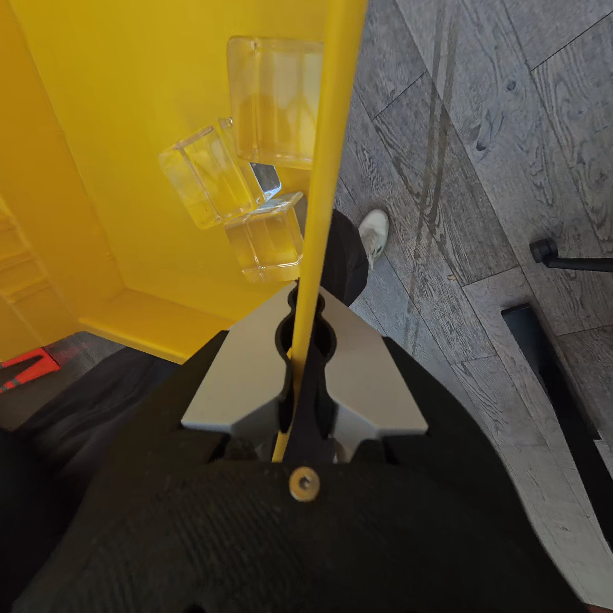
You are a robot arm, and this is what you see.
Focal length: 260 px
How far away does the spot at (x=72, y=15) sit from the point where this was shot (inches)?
Roughly 5.2 in from the viewpoint.
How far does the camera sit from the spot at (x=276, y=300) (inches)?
The camera is 4.4 in from the spot at (x=276, y=300).
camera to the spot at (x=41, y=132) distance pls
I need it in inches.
About 6.3 in.
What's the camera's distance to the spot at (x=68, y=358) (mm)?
About 3033 mm.
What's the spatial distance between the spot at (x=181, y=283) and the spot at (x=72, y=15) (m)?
About 0.158 m, straight-line.
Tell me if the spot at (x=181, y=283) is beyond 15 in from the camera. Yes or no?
No.
